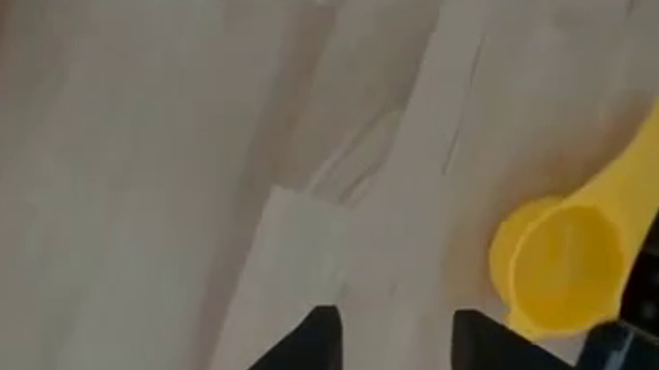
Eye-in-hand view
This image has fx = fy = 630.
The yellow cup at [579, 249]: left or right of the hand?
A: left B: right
B

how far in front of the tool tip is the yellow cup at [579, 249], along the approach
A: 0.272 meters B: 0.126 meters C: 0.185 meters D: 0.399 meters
C

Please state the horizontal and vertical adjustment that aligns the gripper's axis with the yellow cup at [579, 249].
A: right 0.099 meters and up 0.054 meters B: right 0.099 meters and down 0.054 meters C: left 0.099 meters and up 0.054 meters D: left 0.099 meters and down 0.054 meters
B

